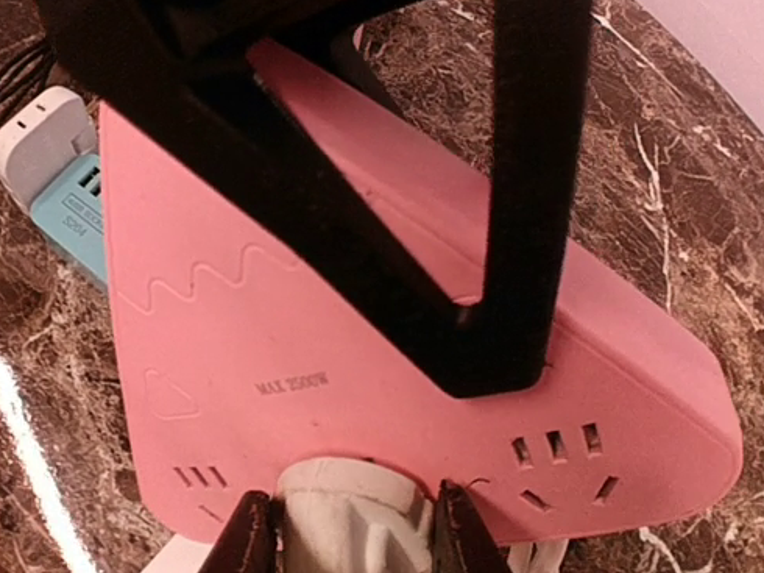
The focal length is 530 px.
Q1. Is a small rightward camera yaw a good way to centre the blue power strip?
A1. no

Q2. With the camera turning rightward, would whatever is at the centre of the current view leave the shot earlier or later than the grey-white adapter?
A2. later

